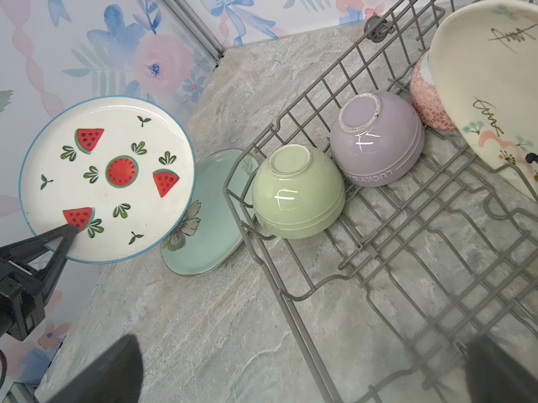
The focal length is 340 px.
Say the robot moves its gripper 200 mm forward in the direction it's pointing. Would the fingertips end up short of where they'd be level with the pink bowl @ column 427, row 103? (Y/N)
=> Y
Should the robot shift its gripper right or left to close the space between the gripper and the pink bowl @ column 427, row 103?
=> right
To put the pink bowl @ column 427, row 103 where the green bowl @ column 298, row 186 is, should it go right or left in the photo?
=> left
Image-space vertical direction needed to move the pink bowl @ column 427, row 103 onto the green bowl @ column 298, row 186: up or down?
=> down
